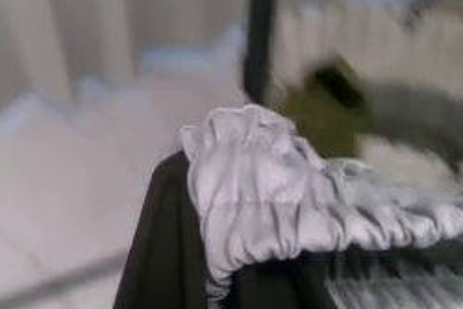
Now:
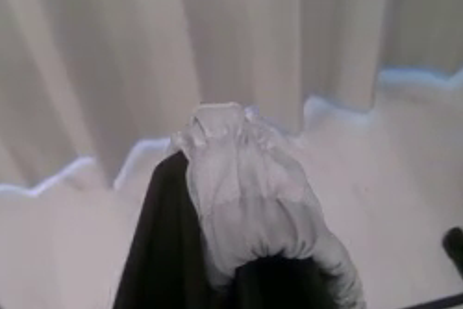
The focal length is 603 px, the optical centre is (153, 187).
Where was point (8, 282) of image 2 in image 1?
out of view
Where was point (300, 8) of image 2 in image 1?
out of view
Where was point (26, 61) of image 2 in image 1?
out of view
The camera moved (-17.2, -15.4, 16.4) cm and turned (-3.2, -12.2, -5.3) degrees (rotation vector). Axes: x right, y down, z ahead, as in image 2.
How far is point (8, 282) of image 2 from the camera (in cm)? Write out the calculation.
Same point in image 1: out of view, so can't triangulate
Depth by eye ~ 122.4 cm
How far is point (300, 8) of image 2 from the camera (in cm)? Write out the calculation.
Same point in image 1: out of view, so can't triangulate
Depth by eye ~ 109.9 cm
